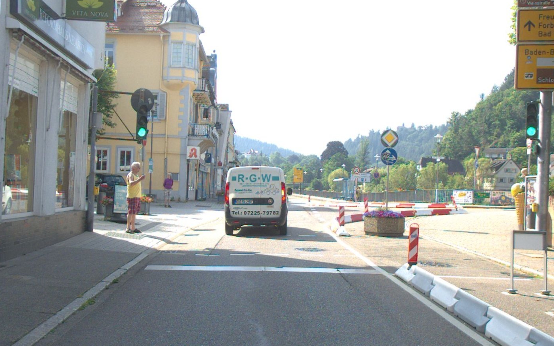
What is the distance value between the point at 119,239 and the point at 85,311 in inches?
295

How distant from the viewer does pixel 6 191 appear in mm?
11493

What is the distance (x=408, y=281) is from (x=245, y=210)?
7923 millimetres

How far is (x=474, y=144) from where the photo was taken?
39814mm

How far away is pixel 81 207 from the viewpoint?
594 inches

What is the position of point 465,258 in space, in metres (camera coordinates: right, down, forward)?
(3.85, 1.67, 13.17)

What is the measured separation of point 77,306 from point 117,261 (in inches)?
151

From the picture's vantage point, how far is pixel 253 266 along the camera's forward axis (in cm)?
1086

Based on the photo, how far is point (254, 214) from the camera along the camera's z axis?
17.2 meters

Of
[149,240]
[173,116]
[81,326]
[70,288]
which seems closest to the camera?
[81,326]

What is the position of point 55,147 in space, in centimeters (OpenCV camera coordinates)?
(-450, -50, 1277)

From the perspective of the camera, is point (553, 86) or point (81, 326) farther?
point (553, 86)

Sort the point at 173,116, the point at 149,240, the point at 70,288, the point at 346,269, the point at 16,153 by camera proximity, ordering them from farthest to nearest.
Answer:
1. the point at 173,116
2. the point at 149,240
3. the point at 16,153
4. the point at 346,269
5. the point at 70,288

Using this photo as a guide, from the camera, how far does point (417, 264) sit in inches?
467

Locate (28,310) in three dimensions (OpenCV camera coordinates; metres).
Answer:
(-2.71, 1.44, 6.85)

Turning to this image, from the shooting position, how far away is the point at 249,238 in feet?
53.9

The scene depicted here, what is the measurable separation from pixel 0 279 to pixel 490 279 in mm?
7340

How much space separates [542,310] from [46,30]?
30.3 feet

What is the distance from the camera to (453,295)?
26.2 feet

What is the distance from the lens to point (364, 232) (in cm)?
1908

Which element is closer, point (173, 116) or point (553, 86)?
point (553, 86)

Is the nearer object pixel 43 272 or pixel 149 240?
pixel 43 272

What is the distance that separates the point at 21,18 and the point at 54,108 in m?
2.42
